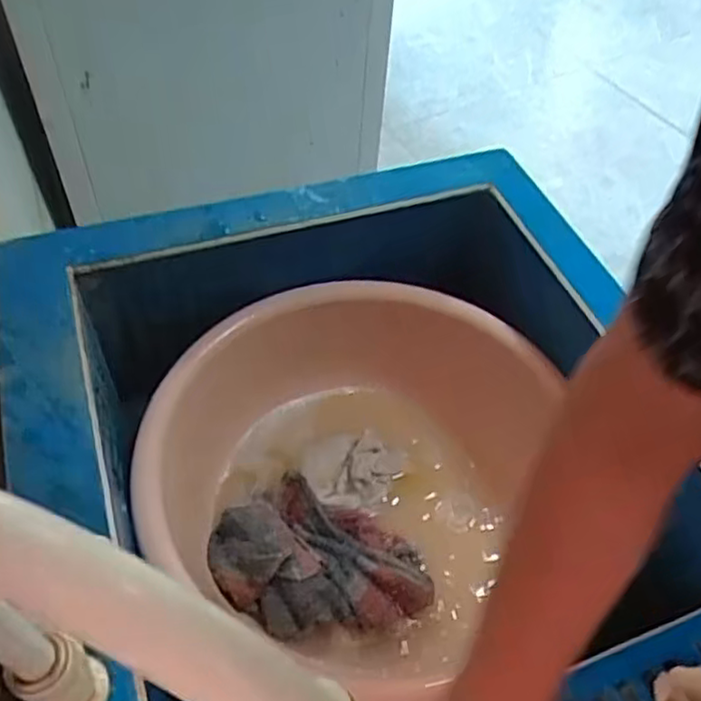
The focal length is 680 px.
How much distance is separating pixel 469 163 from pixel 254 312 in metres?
0.263

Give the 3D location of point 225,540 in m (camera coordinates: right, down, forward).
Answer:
(-0.113, 0.171, 0.617)

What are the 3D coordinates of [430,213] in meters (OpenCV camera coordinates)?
(0.078, -0.134, 0.668)

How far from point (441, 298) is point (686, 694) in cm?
40.4

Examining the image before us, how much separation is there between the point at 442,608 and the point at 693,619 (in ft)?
0.691

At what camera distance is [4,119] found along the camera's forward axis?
1.148 m

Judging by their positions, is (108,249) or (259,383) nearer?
(108,249)

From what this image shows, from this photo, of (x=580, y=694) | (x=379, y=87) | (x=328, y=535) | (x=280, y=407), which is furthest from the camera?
(x=379, y=87)

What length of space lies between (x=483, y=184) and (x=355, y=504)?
1.117 ft

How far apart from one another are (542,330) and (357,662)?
0.374 meters

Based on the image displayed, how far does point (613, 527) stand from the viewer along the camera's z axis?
0.370 metres

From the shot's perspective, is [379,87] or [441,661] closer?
[441,661]

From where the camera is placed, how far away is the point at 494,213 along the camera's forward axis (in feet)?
2.244

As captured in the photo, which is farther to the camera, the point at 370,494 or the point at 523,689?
the point at 370,494

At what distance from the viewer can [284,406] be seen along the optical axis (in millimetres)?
727

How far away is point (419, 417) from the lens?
2.369 ft

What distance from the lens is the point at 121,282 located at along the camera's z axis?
0.602 metres

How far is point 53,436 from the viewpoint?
473 mm

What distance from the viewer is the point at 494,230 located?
68.8 centimetres

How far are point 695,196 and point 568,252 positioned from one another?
18.00 inches

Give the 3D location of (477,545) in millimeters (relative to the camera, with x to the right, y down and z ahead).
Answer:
(119, 182, 637)

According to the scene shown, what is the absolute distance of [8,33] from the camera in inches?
45.09

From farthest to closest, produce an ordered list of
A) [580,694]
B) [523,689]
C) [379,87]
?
1. [379,87]
2. [580,694]
3. [523,689]
